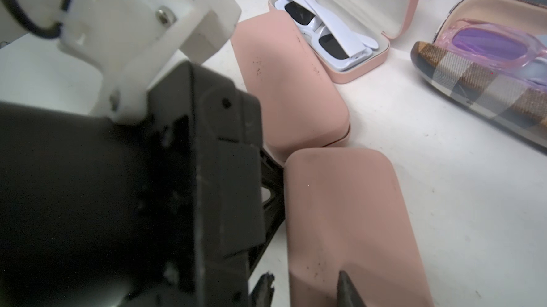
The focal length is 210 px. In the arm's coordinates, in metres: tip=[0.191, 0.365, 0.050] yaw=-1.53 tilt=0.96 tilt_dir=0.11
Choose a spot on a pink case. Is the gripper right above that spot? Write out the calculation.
Pink case: pixel (306, 117)
Where the gripper would land: (298, 285)
Error right in the picture ≈ 0.004 m
Error up in the picture ≈ 0.107 m
Picture right, in the arm's axes = (cos(yaw), sin(yaw)) = (cos(-1.53), sin(-1.53)) = (0.041, -0.999)
Picture up, in the arm's axes = (-sin(yaw), cos(yaw)) = (0.999, 0.041)
Move = error right · picture right + error up · picture up = 0.004 · (0.041, -0.999) + 0.107 · (0.999, 0.041) = (0.107, 0.000) m
Goal = tip + move = (0.191, 0.365) + (0.107, 0.000) = (0.298, 0.365) m
Distance to move = √(0.107² + 0.000²) = 0.107 m
Lined up (within 0.02 m)? 0.107 ≥ 0.02, so no
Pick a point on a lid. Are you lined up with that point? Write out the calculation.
Lid: pixel (382, 3)
Where the gripper would land: (298, 285)
Error right in the picture ≈ 0.081 m
Error up in the picture ≈ 0.229 m
Picture right, in the arm's axes = (cos(yaw), sin(yaw)) = (cos(-1.53), sin(-1.53)) = (0.041, -0.999)
Picture up, in the arm's axes = (-sin(yaw), cos(yaw)) = (0.999, 0.041)
Move = error right · picture right + error up · picture up = 0.081 · (0.041, -0.999) + 0.229 · (0.999, 0.041) = (0.232, -0.072) m
Goal = tip + move = (0.191, 0.365) + (0.232, -0.072) = (0.423, 0.293) m
Distance to move = √(0.232² + (-0.072)²) = 0.243 m
Lined up (within 0.02 m)? 0.243 ≥ 0.02, so no
